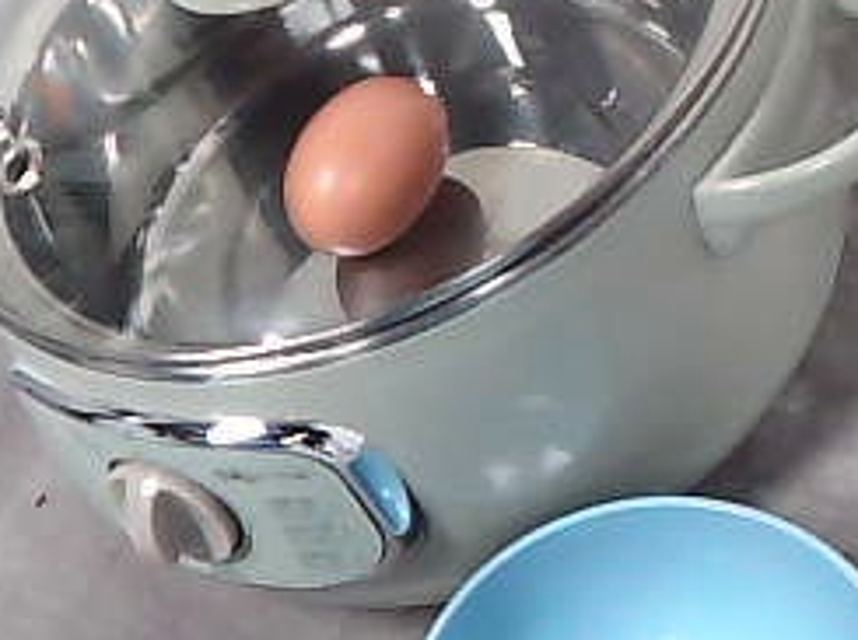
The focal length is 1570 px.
### Edge to edge, how wide is the brown egg @ (x=369, y=159)?
(A) 6.9 cm (B) 4.1 cm
B

### How far does the camera sit from the brown egg @ (x=369, y=159)?
(A) 12.2 cm (B) 45.4 cm (C) 6.3 cm (D) 23.6 cm
B

